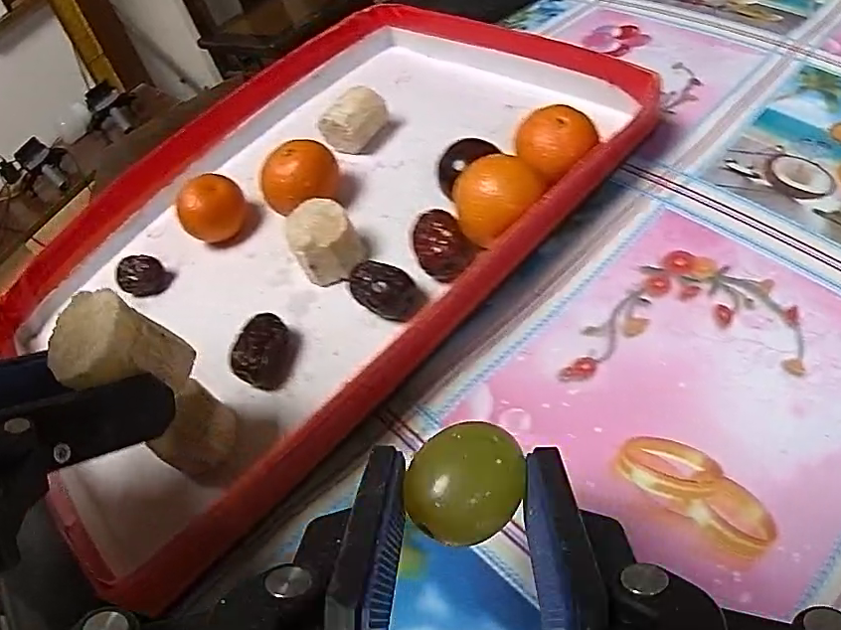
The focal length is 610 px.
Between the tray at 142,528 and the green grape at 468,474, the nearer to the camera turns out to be the green grape.
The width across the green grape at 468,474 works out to 1.0 inches.
